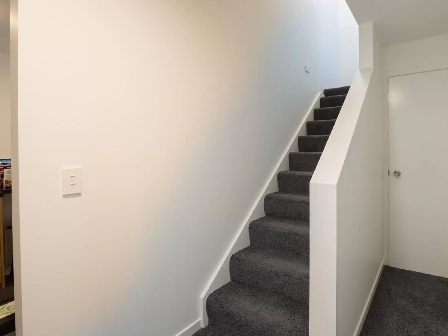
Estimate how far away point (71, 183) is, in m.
1.138
